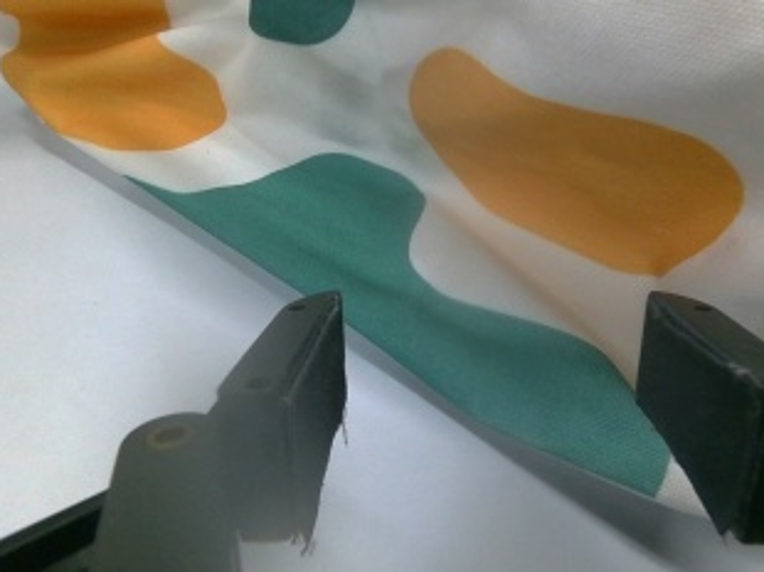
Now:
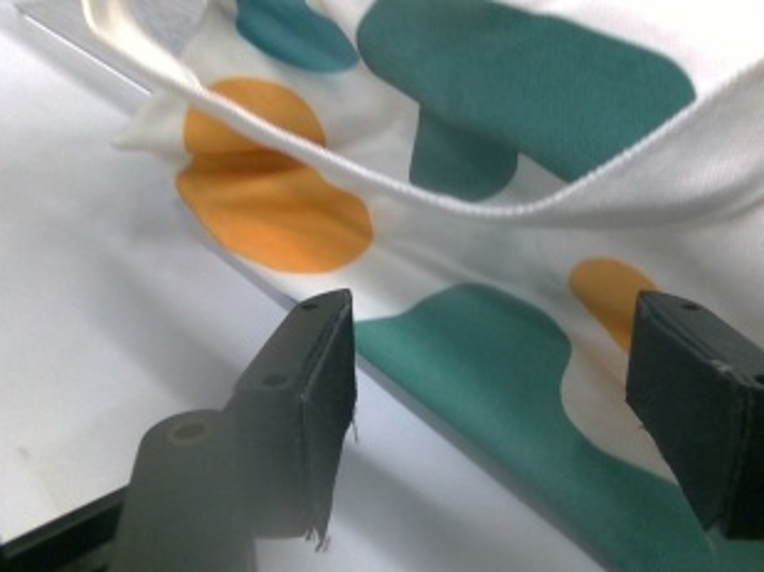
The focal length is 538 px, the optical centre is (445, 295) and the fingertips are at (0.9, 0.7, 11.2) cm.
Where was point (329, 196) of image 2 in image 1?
[173, 68]
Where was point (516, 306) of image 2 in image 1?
[374, 174]
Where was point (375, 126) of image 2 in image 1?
out of view
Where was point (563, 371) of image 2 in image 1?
[414, 225]
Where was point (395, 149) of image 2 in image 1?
[241, 9]
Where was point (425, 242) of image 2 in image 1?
[277, 111]
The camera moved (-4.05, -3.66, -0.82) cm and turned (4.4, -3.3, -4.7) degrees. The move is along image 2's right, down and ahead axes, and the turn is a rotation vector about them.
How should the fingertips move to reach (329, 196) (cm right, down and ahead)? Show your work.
In image 1: (173, 68)
Lens distortion: small
Corrected for the turn = (173, 68) rotated by (-4.4, 3.3, 4.7) degrees = (235, 101)
Disparity in y = 101 - 196 = -95 px
Pixels from centre = 101 - 295 = -194 px
Depth = (focal length * move down - pixels from centre * move ahead) / disparity = (538 * (-3.66) - (-194) * (-0.82)) / (-95) = (-1969.08 - 159.08) / (-95) = -2128.16 / (-95) = 22.4 cm
Right of the camera = (x - centre x) * depth / focal length = (329 - 445) * 22.4 / 538 = -4.8 cm
Down from the camera = (y - centre y) * depth / focal length = (196 - 295) * 22.4 / 538 = -4.1 cm
From the fingertips = (right, down, depth) - fingertips = (-4.8, -4.1, 22.4) - (0.9, 0.7, 11.2) = (-5.7, -4.8, 11.2) cm
If I closed now, would that point be between the fingertips? no
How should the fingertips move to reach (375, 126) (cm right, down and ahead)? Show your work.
In image 1: out of view, so can't triangulate
Estimated depth: about 20.6 cm
Right of the camera = (x - centre x) * depth / focal length = (375 - 445) * 20.6 / 538 = -2.7 cm
Down from the camera = (y - centre y) * depth / focal length = (126 - 295) * 20.6 / 538 = -6.5 cm
From the fingertips = (right, down, depth) - fingertips = (-2.7, -6.5, 20.6) - (0.9, 0.7, 11.2) = (-3.6, -7.2, 9.4) cm
If I closed now, would that point be between the fingertips? no
